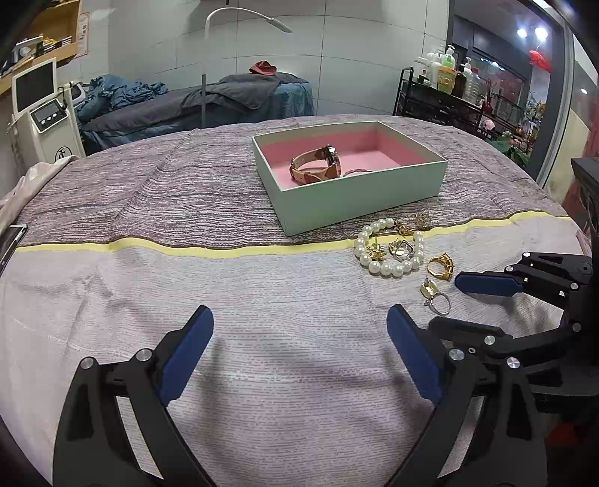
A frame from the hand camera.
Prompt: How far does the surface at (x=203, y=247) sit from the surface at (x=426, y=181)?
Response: 0.238 meters

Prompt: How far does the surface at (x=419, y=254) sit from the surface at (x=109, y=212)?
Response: 0.337 meters

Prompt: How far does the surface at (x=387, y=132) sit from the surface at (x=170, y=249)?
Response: 0.320 meters

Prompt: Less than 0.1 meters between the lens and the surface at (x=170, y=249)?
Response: no

